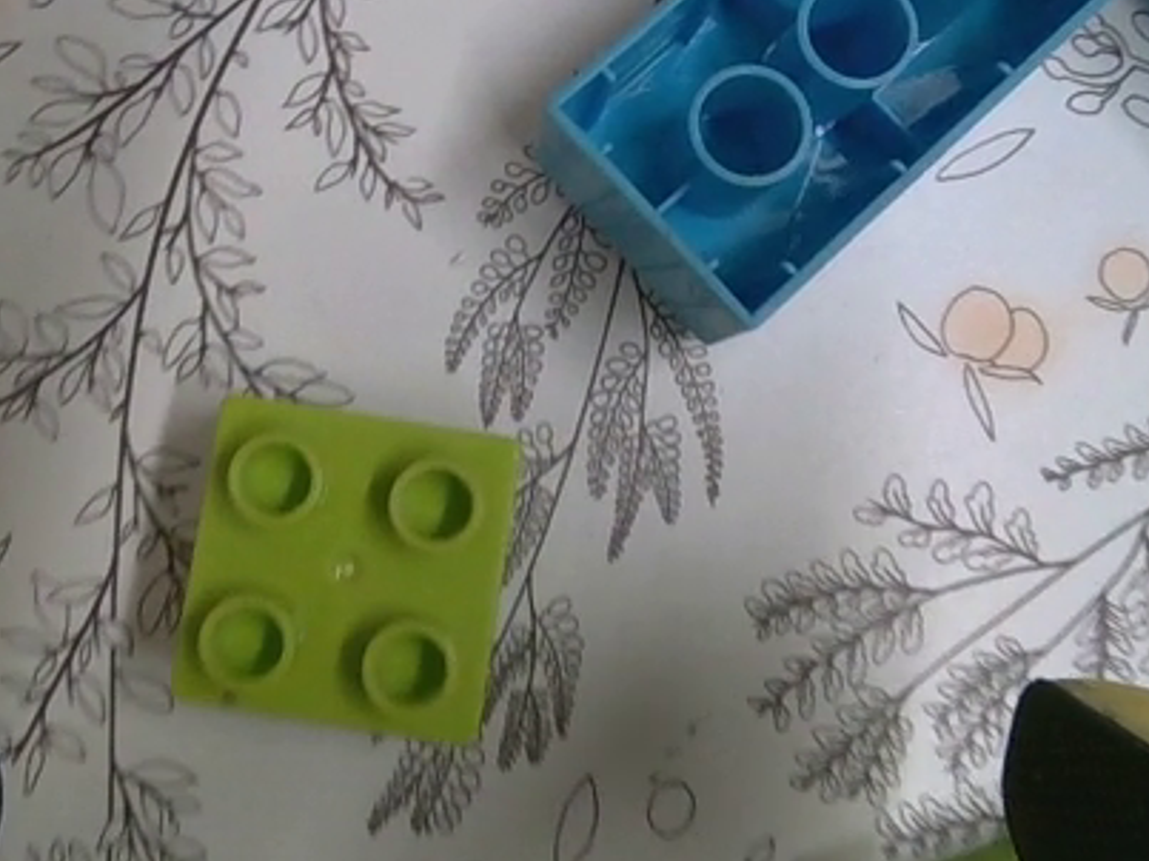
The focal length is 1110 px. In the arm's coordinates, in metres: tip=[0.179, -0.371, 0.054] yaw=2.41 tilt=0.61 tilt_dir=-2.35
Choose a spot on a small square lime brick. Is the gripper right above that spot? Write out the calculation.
Small square lime brick: at (346, 565)
Going straight down, the gripper lands at: (492, 700)
Gap right in the picture ≈ -0.014 m
Gap up in the picture ≈ 0.014 m
Picture right, in the arm's axes = (cos(yaw), sin(yaw)) = (cos(2.41), sin(2.41)) = (-0.744, 0.668)
Picture up, in the arm's axes = (-sin(yaw), cos(yaw)) = (-0.668, -0.744)
Move = gap right × picture right + gap up × picture up = -0.014 × (-0.744, 0.668) + 0.014 × (-0.668, -0.744) = (0.001, -0.020) m
Target = tip + move = (0.179, -0.371) + (0.001, -0.020) = (0.180, -0.391) m
Distance to move = √(0.001² + (-0.020)²) = 0.02002 m
Lined up (within 0.02 m)? 0.02002 ≥ 0.02, so no
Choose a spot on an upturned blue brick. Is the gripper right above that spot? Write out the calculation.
Upturned blue brick: at (853, 32)
Going straight down, the gripper lands at: (492, 700)
Gap right in the picture ≈ 0.042 m
Gap up in the picture ≈ 0.071 m
Picture right, in the arm's axes = (cos(yaw), sin(yaw)) = (cos(2.41), sin(2.41)) = (-0.744, 0.668)
Picture up, in the arm's axes = (-sin(yaw), cos(yaw)) = (-0.668, -0.744)
Move = gap right × picture right + gap up × picture up = 0.042 × (-0.744, 0.668) + 0.071 × (-0.668, -0.744) = (-0.079, -0.025) m
Target = tip + move = (0.179, -0.371) + (-0.079, -0.025) = (0.100, -0.396) m
Distance to move = √((-0.079)² + (-0.025)²) = 0.083 m
Lined up (within 0.02 m)? 0.083 ≥ 0.02, so no
